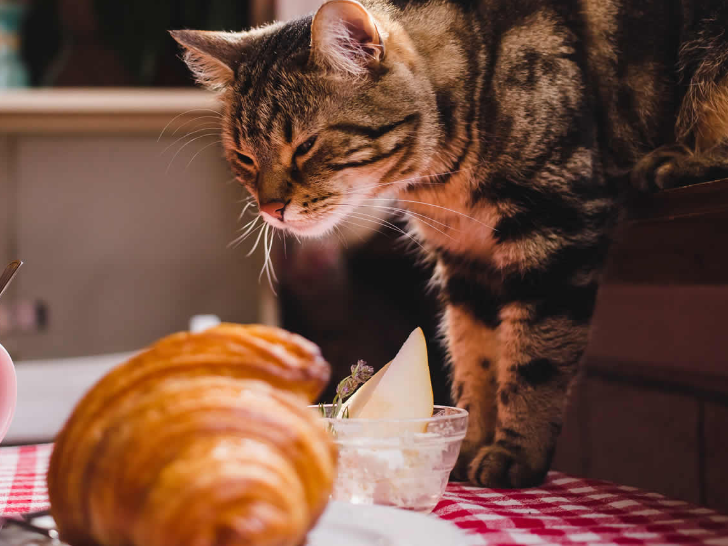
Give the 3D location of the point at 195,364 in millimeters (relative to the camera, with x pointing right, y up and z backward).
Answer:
(-79, -43, -412)

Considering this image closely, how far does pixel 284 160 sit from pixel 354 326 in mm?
794

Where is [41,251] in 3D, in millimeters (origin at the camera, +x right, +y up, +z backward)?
(-737, 50, -1972)

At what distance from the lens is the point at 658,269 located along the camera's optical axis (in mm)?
976

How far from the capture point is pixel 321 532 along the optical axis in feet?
1.48

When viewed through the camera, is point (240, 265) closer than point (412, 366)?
No

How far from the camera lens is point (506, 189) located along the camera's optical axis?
84 cm

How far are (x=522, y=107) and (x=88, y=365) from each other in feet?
2.36

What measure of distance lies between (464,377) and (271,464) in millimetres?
548

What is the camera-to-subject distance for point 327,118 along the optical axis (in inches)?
35.3

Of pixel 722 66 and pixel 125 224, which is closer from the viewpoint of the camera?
pixel 722 66

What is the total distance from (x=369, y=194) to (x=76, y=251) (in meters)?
1.23

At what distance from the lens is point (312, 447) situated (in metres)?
0.39

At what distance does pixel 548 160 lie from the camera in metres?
0.83

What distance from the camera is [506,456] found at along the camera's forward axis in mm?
723

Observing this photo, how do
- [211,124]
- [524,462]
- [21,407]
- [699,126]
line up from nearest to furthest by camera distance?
1. [524,462]
2. [699,126]
3. [21,407]
4. [211,124]

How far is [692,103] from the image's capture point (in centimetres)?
86

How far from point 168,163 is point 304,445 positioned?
170 centimetres

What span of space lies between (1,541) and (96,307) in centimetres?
165

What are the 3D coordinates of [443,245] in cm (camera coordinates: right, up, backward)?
(8, 3, -96)

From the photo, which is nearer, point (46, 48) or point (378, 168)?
point (378, 168)

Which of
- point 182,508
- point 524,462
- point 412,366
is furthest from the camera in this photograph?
point 524,462

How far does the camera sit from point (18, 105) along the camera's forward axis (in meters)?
1.82
